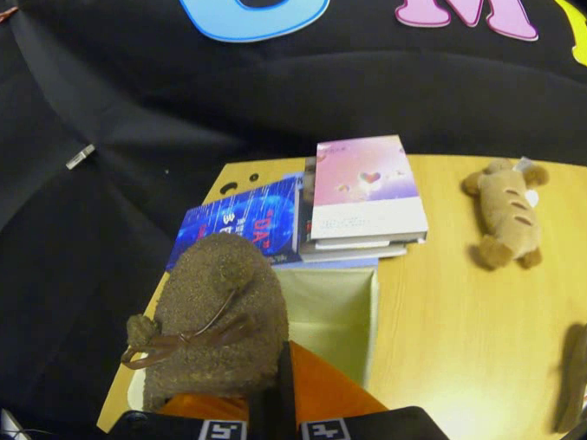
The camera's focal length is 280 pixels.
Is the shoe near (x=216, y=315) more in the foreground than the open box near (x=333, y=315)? Yes
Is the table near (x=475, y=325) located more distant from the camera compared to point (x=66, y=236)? No
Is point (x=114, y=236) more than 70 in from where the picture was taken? No
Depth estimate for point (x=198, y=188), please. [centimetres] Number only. 89
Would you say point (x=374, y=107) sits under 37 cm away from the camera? No
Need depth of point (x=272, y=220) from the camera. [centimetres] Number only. 45
